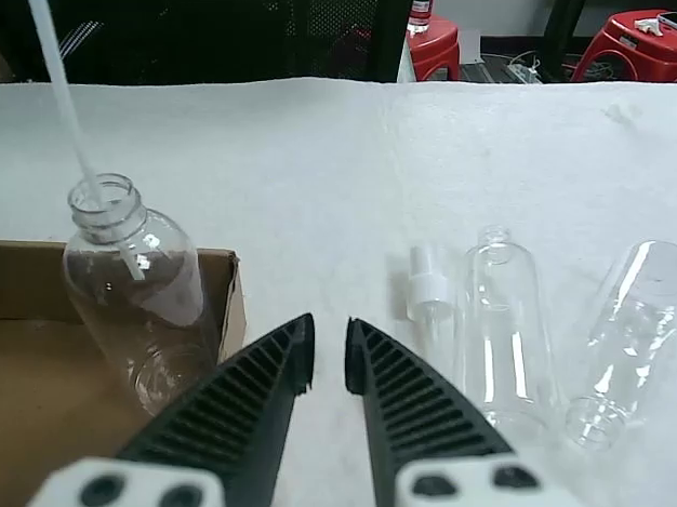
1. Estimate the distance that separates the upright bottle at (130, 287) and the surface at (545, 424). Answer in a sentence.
The straight-line distance between the upright bottle at (130, 287) and the surface at (545, 424) is 18.2 cm.
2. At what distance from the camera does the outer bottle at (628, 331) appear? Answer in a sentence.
The camera depth at the outer bottle at (628, 331) is 25.2 cm.
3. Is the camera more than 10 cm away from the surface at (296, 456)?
Yes
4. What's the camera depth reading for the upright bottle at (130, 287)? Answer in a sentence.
From the viewpoint of this photo, the upright bottle at (130, 287) is 14.6 cm away.
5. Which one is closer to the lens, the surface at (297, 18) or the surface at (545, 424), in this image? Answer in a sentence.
Between the surface at (545, 424) and the surface at (297, 18), the nearer to the camera turns out to be the surface at (545, 424).
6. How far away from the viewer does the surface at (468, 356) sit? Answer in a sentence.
The z-distance from the camera to the surface at (468, 356) is 23.8 cm.
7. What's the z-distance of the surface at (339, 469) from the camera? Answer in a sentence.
The surface at (339, 469) appears at a camera distance of 20.0 cm.
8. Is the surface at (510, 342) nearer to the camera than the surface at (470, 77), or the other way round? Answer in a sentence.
From the camera's viewpoint, the closer of the surface at (470, 77) and the surface at (510, 342) is the surface at (510, 342).
